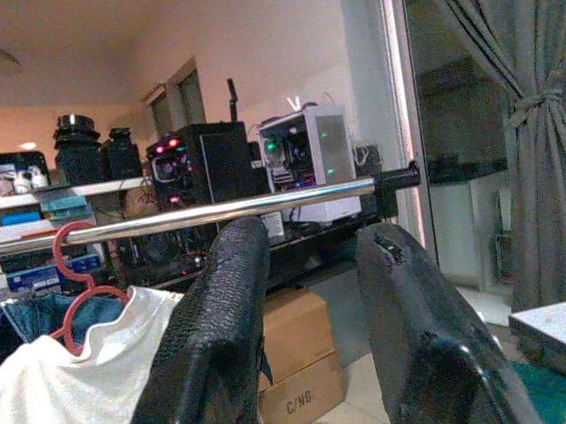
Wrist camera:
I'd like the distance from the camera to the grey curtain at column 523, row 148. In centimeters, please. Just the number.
125.8
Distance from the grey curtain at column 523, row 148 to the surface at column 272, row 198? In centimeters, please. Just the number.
115.6
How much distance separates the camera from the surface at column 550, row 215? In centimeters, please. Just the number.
121.5
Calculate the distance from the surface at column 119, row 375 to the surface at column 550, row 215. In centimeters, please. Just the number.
134.1
